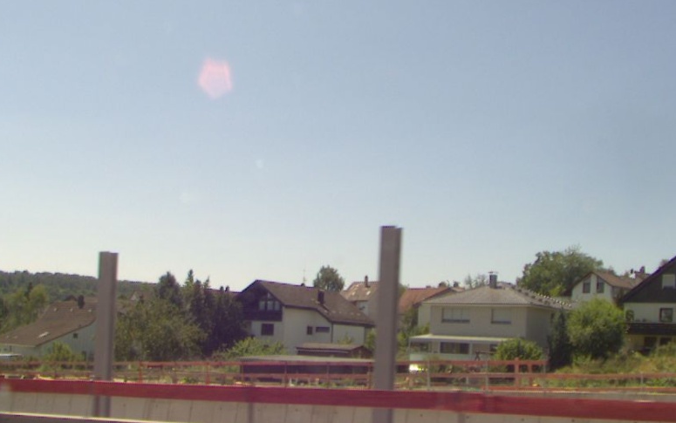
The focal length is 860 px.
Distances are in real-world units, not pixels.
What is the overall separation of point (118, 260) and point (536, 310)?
68158 mm

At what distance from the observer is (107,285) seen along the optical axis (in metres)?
13.6

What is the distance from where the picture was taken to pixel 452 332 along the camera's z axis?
263 ft

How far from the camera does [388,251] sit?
11.3m

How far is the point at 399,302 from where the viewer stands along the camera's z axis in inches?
448

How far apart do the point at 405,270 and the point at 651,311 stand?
7279 cm

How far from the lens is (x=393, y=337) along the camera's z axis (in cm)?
1121

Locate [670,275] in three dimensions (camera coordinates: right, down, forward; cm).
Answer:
(2911, 566, 7811)

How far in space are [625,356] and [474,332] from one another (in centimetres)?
1298

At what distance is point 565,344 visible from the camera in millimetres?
73961

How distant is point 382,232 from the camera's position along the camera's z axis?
1127 centimetres

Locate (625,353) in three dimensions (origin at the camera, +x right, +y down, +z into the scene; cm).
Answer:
(2603, 1255, 7919)

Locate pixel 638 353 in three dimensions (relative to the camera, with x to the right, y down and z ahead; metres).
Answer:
(24.30, 11.23, 70.98)

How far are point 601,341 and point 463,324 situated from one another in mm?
12567

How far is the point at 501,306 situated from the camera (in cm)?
7777

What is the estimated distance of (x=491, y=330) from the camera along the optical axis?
78000mm
